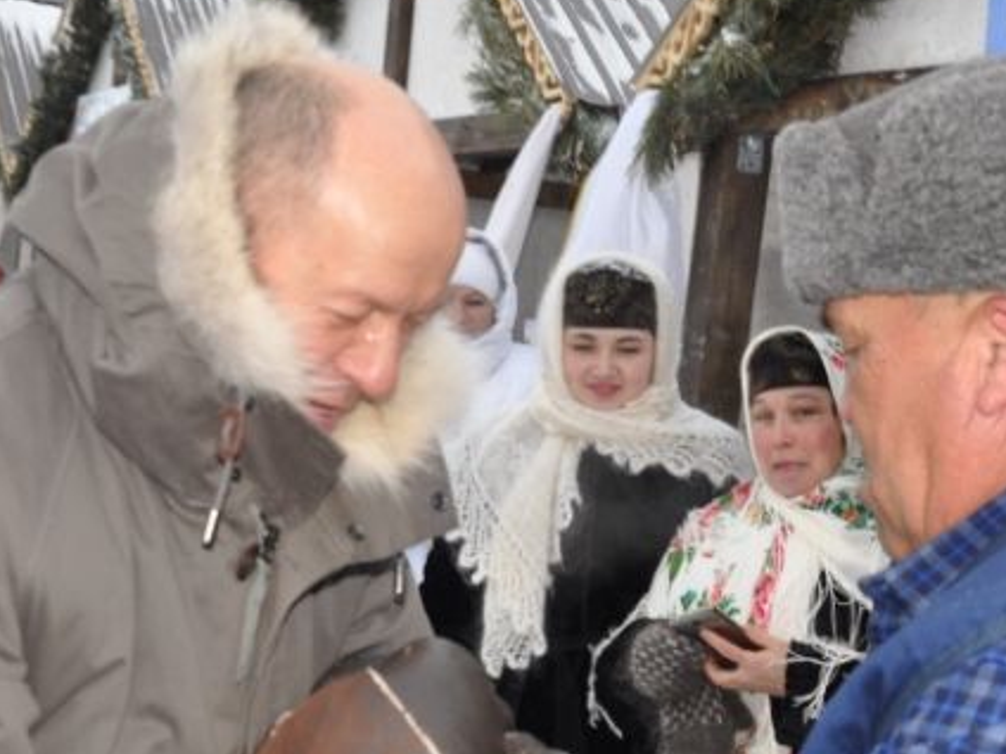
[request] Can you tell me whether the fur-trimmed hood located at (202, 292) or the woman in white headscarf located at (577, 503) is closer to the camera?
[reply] The fur-trimmed hood.
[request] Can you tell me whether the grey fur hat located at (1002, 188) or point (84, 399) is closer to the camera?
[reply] The grey fur hat located at (1002, 188).
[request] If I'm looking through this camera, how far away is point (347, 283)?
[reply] About 1.41 m.
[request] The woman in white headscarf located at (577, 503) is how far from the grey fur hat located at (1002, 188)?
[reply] About 1.78 m.
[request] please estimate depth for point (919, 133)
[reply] About 1.25 m.
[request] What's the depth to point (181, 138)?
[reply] About 1.41 m.
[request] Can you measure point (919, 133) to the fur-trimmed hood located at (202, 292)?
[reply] About 0.48 m.
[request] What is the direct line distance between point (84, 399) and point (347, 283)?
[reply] About 0.20 m.
